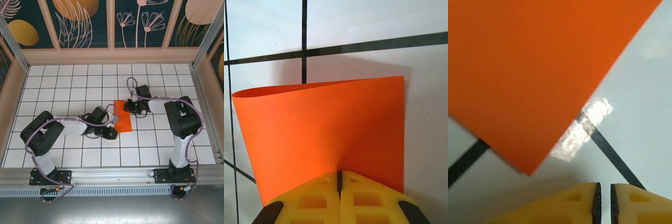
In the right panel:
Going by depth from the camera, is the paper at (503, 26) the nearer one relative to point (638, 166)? Yes.
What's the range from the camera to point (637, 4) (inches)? 4.2 in.
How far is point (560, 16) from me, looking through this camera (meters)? 0.091 m.
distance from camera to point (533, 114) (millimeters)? 89 mm.
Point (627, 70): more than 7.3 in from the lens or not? No.
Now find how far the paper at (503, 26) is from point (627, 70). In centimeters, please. 4.9 cm.
